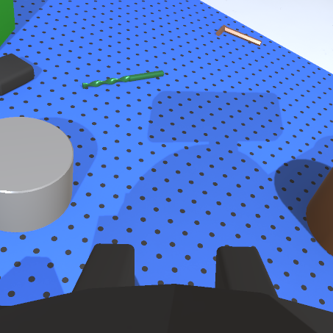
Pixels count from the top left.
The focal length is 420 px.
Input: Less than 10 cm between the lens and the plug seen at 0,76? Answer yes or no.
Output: No
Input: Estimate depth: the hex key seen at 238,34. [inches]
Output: 13.0 in
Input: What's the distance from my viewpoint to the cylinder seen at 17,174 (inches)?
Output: 6.4 in
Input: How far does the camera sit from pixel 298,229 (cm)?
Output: 20.6 cm
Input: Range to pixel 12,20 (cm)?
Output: 27.3 cm
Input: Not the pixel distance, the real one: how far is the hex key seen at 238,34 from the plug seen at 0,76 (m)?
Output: 0.185 m
